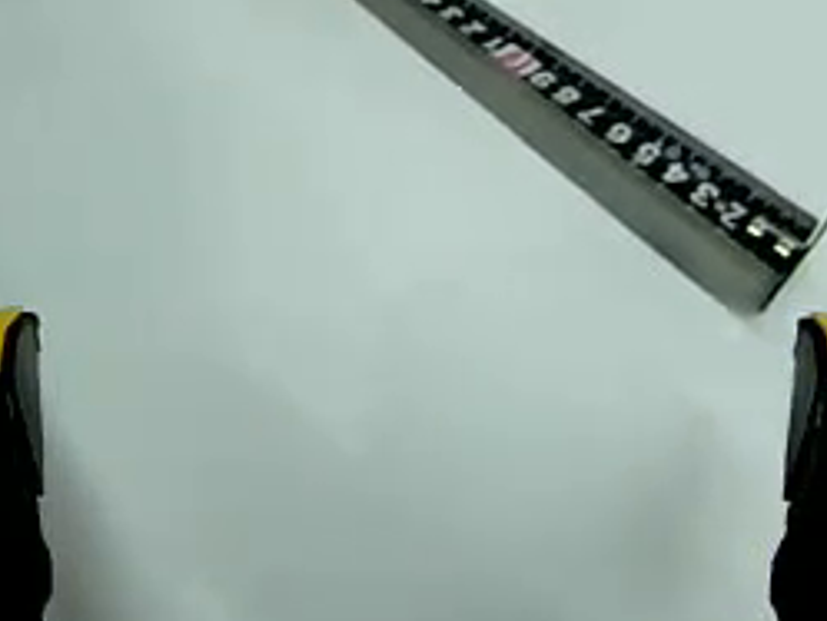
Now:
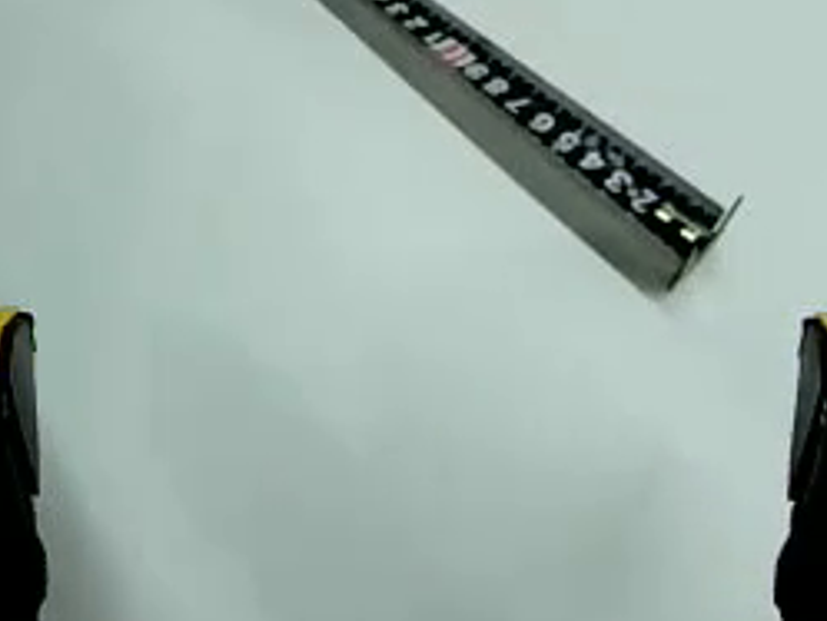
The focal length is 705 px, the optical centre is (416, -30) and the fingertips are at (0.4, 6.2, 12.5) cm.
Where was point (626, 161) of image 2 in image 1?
[711, 172]
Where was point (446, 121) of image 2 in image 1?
[507, 129]
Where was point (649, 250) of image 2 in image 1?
[737, 265]
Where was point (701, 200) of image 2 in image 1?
[792, 212]
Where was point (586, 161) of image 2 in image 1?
[669, 173]
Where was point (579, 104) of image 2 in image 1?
[657, 113]
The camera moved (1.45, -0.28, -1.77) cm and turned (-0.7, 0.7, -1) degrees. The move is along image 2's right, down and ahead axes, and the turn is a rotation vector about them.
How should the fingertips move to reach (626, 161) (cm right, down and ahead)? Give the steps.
In image 1: (711, 172)
Lens distortion: too large to triangulate
Depth by eye ≈ 19.2 cm
Right of the camera ≈ 6.1 cm
Down from the camera ≈ 5.5 cm
From the fingertips = (right, down, depth) − fingertips = (6.1, 5.5, 19.2) − (0.4, 6.2, 12.5) = (5.7, -0.7, 6.7) cm
Is that point where the fingertips would close? no
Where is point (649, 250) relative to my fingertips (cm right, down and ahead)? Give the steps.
In image 1: (737, 265)
Lens distortion: too large to triangulate
Depth by eye ≈ 17.3 cm
Right of the camera ≈ 6.3 cm
Down from the camera ≈ 7.6 cm
From the fingertips = (right, down, depth) − fingertips = (6.3, 7.6, 17.3) − (0.4, 6.2, 12.5) = (5.9, 1.4, 4.8) cm
Is that point where the fingertips would close? no
